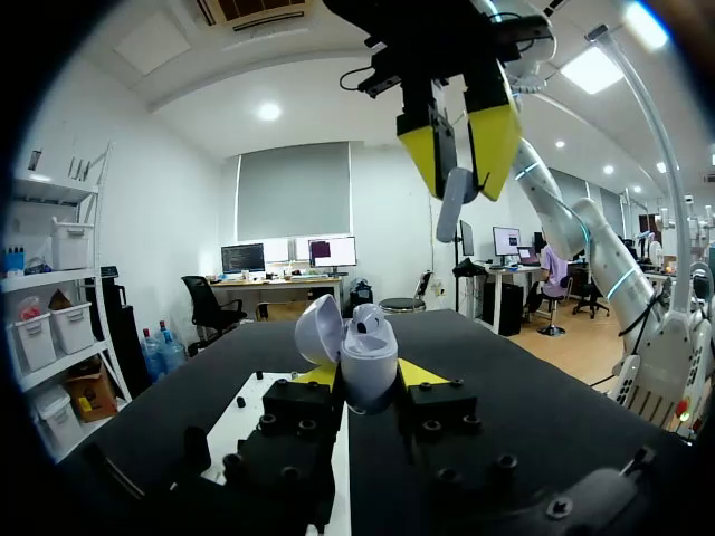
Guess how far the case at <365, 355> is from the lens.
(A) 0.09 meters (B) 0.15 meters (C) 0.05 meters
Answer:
A
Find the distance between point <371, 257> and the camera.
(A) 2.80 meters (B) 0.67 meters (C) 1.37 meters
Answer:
A
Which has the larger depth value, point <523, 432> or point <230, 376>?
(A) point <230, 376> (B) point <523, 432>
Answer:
A
